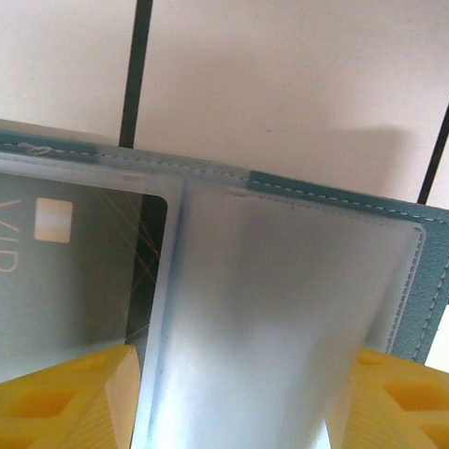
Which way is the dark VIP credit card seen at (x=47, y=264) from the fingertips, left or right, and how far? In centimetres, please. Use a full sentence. The side-to-side move that centers the gripper on the dark VIP credit card seen at (x=47, y=264) is 4.6 centimetres left.
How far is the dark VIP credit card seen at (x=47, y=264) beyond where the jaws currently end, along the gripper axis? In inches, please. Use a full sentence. The approach-axis offset between the TCP and the dark VIP credit card seen at (x=47, y=264) is 0.5 inches.
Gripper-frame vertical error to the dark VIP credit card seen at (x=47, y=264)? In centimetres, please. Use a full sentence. The gripper's vertical error to the dark VIP credit card seen at (x=47, y=264), expressed in its own frame, is 2.2 centimetres up.
